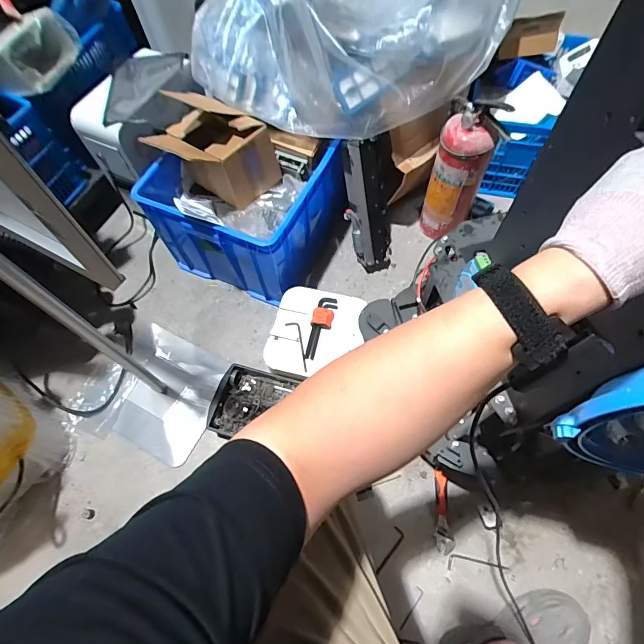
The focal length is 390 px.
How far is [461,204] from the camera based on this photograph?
1092mm

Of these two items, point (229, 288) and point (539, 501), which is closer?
point (539, 501)

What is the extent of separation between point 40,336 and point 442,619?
116.1cm

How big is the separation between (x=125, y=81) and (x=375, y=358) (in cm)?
119.6

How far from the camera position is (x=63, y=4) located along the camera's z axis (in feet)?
3.384

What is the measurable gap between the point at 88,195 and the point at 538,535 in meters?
1.518

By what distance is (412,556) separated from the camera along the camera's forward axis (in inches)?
33.70

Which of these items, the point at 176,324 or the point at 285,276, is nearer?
the point at 285,276

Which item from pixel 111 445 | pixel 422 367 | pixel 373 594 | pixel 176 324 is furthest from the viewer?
pixel 176 324

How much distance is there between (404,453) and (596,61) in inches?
13.61

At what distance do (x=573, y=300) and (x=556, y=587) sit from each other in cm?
87.5

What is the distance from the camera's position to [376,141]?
1.003 m

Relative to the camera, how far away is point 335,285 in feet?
3.859

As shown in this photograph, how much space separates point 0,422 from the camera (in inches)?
30.86

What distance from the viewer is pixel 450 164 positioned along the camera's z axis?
0.992 meters

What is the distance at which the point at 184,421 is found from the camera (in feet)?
3.339

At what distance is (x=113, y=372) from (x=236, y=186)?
59.5 cm

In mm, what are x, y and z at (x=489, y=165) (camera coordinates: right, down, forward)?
(436, -405, 1014)

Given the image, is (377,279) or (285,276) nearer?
(285,276)

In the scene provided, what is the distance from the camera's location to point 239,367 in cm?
100.9

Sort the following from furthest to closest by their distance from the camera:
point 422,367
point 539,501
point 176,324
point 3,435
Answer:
point 176,324, point 539,501, point 3,435, point 422,367

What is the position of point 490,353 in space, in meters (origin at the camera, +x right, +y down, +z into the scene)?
(0.109, 0.020, 0.253)

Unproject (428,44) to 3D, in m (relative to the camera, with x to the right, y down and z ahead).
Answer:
(0.236, -0.614, 0.865)
